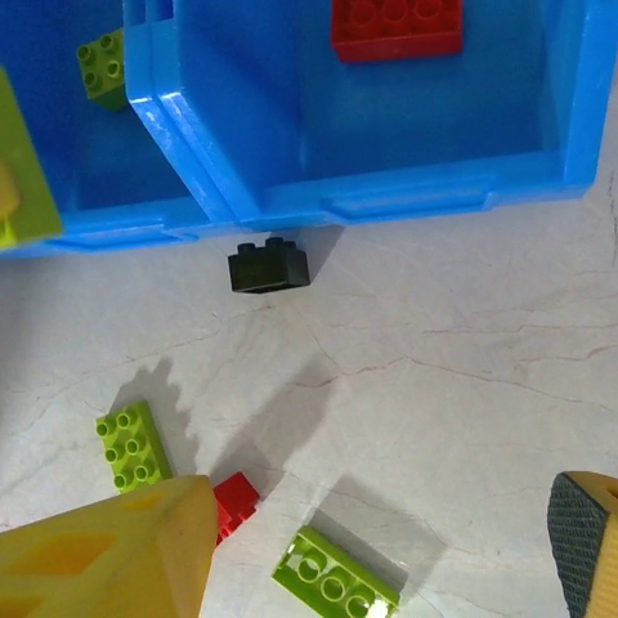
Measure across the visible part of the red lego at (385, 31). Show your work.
Actual span ≈ 6.6 cm
Edge pixels: (331, 31), (462, 31)
Span in pixels = 462 - 331 = 131 px
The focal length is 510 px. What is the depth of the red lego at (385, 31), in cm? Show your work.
Depth = focal length * actual span / span in pixels = 510 * 6.6 / 131 = 25.7 cm
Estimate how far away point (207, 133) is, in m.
0.189
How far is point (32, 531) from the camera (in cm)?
6.9
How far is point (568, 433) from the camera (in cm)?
24.9
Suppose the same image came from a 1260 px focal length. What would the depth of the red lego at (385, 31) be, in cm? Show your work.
Depth = focal length * actual span / span in pixels = 1260 * 6.6 / 131 = 63.5 cm
